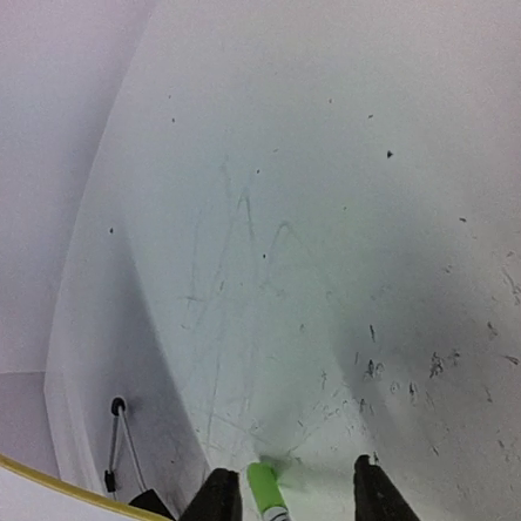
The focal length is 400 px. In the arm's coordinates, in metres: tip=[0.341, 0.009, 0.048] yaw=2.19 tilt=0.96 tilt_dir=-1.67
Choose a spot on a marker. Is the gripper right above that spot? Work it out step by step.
Marker: at (269, 491)
Where the gripper would land: (409, 439)
Error right in the picture ≈ -0.064 m
Error up in the picture ≈ -0.035 m
Picture right, in the arm's axes = (cos(yaw), sin(yaw)) = (cos(2.19), sin(2.19)) = (-0.580, 0.814)
Picture up, in the arm's axes = (-sin(yaw), cos(yaw)) = (-0.814, -0.580)
Move = error right × picture right + error up × picture up = -0.064 × (-0.580, 0.814) + (-0.035) × (-0.814, -0.580) = (0.066, -0.032) m
Goal = tip + move = (0.341, 0.009) + (0.066, -0.032) = (0.407, -0.023) m
Distance to move = √(0.066² + (-0.032)²) = 0.073 m
Lined up (within 0.02 m)? 0.073 ≥ 0.02, so no
